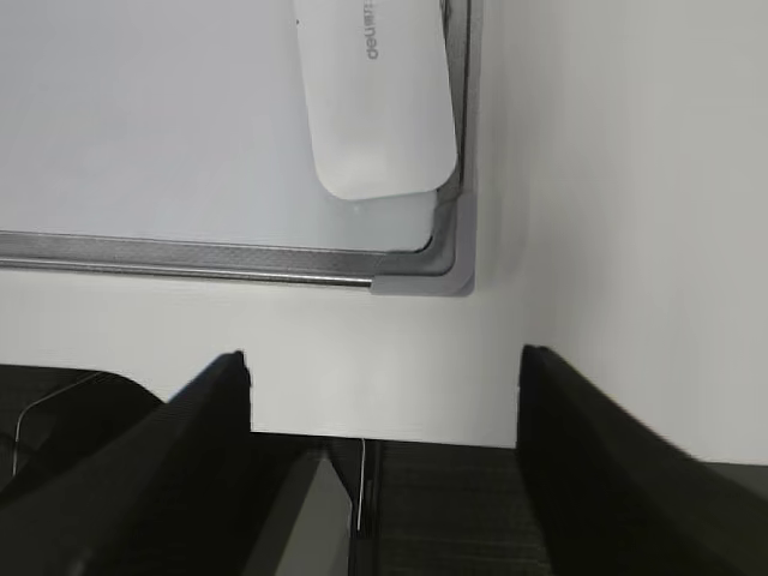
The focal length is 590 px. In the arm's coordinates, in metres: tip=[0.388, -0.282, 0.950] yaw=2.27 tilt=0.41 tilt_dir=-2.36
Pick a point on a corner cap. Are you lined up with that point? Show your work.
Corner cap: pixel (451, 258)
Spot straight below the gripper: (386, 312)
Gap right in the image ≈ 0.030 m
Gap up in the image ≈ 0.027 m
Image right, in the arm's axes = (cos(yaw), sin(yaw)) = (cos(2.27), sin(2.27)) = (-0.644, 0.765)
Image up, in the arm's axes = (-sin(yaw), cos(yaw)) = (-0.765, -0.644)
Move = gap right × image right + gap up × image up = 0.030 × (-0.644, 0.765) + 0.027 × (-0.765, -0.644) = (-0.040, 0.006) m
Target = tip + move = (0.388, -0.282) + (-0.040, 0.006) = (0.348, -0.276) m
Length of the move = √((-0.040)² + 0.006²) = 0.040 m
Lined up (within 0.02 m)? 0.040 ≥ 0.02, so no
